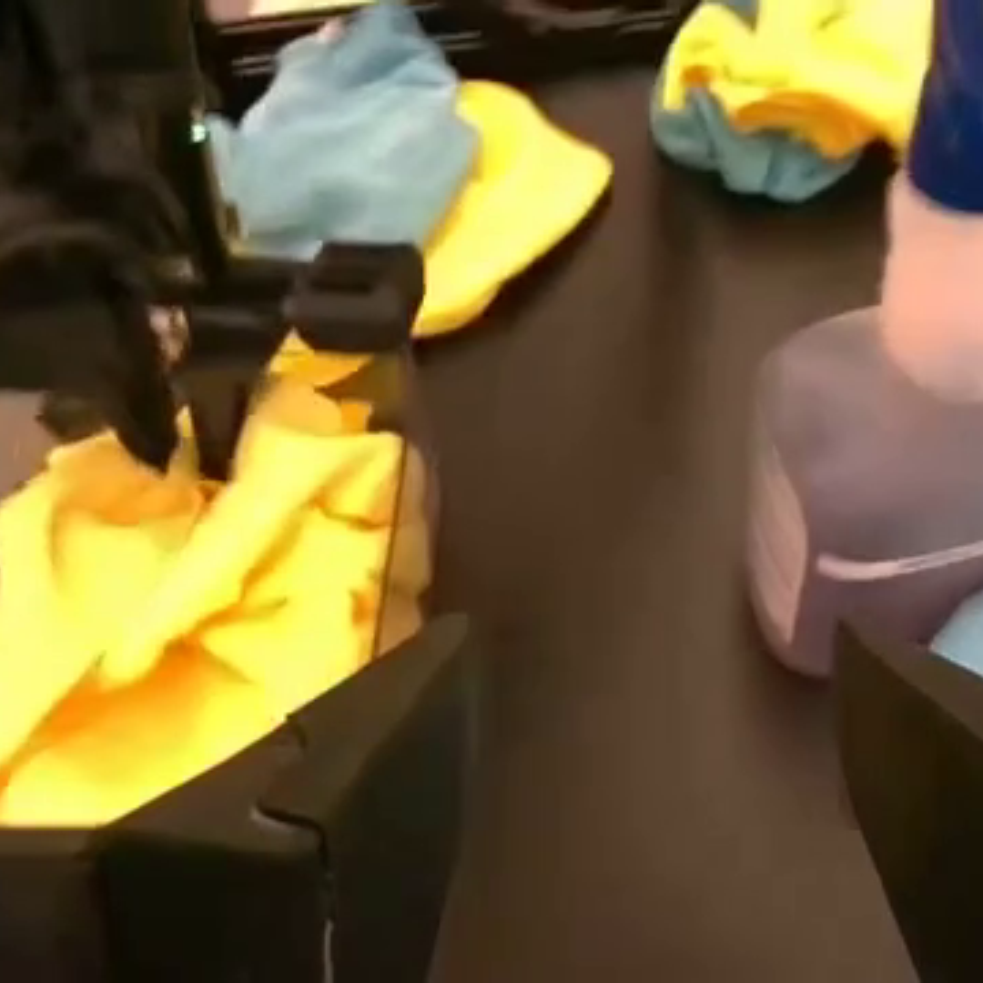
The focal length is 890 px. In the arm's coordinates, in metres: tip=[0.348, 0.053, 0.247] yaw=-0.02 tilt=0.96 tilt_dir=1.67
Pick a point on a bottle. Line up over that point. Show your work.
Bottle: pixel (913, 419)
Where the gripper would land: (727, 941)
Gap right in the picture: about 0.064 m
Gap up in the picture: about 0.109 m
Picture right, in the arm's axes = (cos(yaw), sin(yaw)) = (cos(-0.02), sin(-0.02)) = (1.000, -0.020)
Picture up, in the arm's axes = (-sin(yaw), cos(yaw)) = (0.020, 1.000)
Move = gap right * picture right + gap up * picture up = 0.064 * (1.000, -0.020) + 0.109 * (0.020, 1.000) = (0.066, 0.108) m
New position = tip + move = (0.348, 0.053) + (0.066, 0.108) = (0.414, 0.161) m
Distance to move = sqrt(0.066^2 + 0.108^2) = 0.127 m
Lined up already (within 0.02 m)? 0.127 >= 0.02, so no
